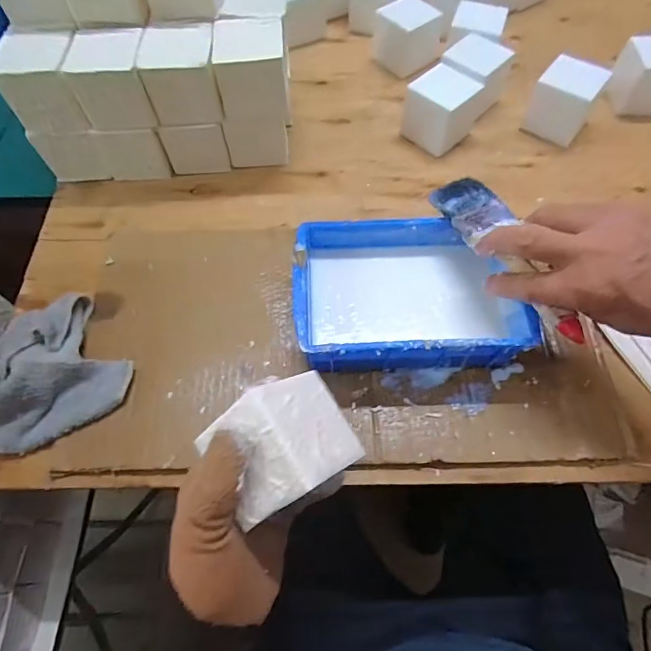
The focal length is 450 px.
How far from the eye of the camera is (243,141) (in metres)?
0.518

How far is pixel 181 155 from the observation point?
52.5 cm

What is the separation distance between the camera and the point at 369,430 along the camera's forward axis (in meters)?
0.394

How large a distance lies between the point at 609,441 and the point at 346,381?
23.1 cm

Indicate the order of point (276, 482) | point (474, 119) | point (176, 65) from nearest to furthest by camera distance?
1. point (276, 482)
2. point (176, 65)
3. point (474, 119)

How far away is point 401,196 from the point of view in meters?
0.528

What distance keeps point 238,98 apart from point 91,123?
159 mm

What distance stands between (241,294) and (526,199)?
34.2 cm

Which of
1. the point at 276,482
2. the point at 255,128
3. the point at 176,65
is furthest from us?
the point at 255,128

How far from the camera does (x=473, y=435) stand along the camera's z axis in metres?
0.390

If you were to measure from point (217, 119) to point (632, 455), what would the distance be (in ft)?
1.691

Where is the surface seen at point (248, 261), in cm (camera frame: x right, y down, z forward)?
(-8.2, -6.9, 47.9)

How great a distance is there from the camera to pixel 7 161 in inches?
24.30

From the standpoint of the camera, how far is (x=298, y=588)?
0.510 m

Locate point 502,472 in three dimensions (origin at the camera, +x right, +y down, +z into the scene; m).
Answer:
(0.150, 0.125, 0.382)

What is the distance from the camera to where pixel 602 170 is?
545mm

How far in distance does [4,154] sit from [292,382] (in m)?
0.594

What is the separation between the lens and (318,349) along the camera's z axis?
360mm

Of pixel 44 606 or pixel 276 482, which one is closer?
pixel 276 482

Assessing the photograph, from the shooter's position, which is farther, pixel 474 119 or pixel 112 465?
pixel 474 119

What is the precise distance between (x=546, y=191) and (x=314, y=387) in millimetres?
400

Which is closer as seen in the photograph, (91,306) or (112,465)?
(112,465)

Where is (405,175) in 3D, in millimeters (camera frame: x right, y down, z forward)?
(97, -182, 544)
